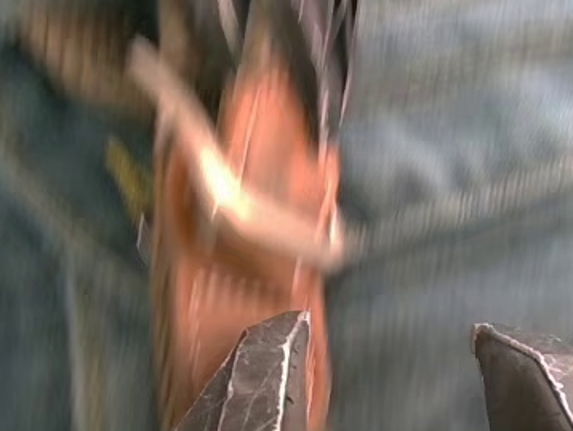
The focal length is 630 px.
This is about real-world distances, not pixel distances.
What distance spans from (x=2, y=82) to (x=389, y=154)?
86mm

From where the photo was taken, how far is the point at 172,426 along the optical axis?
0.304 ft

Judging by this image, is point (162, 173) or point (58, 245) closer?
point (162, 173)

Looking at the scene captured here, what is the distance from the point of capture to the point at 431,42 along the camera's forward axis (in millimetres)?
161

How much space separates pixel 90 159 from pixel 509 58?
10.4cm

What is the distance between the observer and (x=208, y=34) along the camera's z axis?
106 mm

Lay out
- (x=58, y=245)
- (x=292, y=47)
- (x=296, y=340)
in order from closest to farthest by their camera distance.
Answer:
1. (x=296, y=340)
2. (x=292, y=47)
3. (x=58, y=245)

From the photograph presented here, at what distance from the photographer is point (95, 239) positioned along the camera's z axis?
0.13 metres

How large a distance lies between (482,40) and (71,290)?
0.12 meters

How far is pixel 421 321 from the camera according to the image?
127mm

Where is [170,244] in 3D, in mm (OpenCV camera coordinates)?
(-17, 4, 96)

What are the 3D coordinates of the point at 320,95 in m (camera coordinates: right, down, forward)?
(0.006, -0.020, 0.109)

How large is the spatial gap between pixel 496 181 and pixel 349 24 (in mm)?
52

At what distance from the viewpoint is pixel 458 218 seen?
13.7 centimetres

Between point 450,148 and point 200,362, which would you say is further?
point 450,148

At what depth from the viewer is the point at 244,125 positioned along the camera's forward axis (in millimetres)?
99

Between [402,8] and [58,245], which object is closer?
[58,245]

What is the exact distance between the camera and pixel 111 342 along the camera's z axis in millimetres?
122

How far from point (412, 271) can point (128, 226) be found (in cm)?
5.9

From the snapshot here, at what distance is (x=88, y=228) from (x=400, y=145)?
2.73 inches

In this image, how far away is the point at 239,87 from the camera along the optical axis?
0.332 feet

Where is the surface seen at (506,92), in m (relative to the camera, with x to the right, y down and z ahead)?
(0.055, -0.030, 0.154)

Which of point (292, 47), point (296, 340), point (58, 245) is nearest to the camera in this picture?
point (296, 340)
